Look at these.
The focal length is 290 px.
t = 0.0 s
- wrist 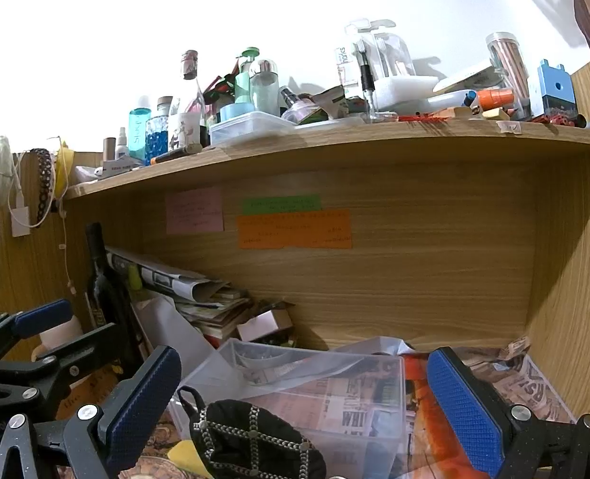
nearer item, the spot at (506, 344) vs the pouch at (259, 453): the pouch at (259, 453)
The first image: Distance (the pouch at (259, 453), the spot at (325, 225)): 35 cm
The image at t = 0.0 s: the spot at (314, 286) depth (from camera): 50 cm
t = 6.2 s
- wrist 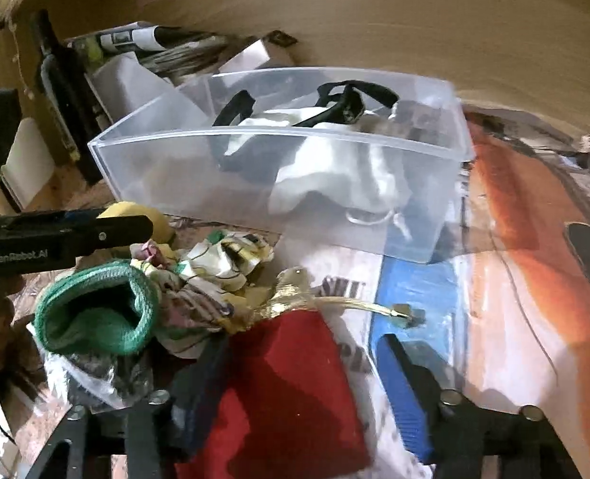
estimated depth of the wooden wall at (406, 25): 26 cm
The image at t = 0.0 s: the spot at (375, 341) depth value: 46 cm
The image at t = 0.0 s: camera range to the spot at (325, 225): 48 cm
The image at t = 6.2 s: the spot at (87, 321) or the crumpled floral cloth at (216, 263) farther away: the crumpled floral cloth at (216, 263)
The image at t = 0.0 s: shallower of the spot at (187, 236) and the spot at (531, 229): the spot at (531, 229)
